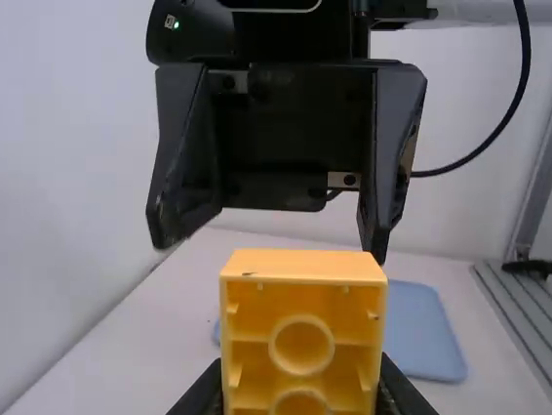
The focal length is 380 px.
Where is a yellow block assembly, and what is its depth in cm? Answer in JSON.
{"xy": [302, 311], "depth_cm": 7.6}
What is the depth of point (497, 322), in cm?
69.8
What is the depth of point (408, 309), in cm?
70.0
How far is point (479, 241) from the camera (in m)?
0.902
